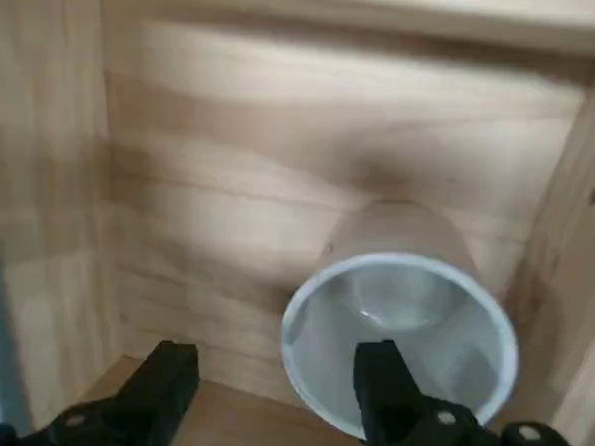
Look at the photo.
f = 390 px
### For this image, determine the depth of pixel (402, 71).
Depth: 0.196 m.

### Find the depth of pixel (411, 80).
Pixel (411, 80) sits about 0.197 m away.

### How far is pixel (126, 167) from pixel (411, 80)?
It comes to 0.182 m.

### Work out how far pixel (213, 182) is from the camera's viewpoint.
It's about 0.245 m away.

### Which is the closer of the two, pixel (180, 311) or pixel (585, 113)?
Pixel (585, 113) is closer.

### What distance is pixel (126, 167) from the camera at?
I'd estimate 0.256 m.

